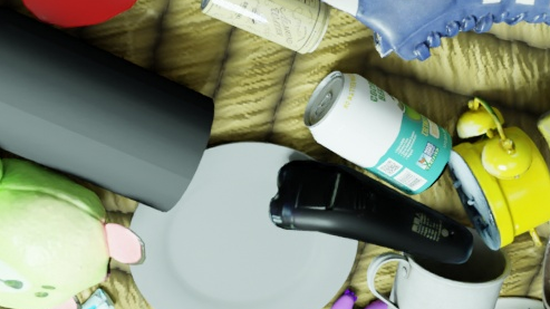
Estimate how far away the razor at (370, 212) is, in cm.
74.6
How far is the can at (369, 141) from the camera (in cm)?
73.1
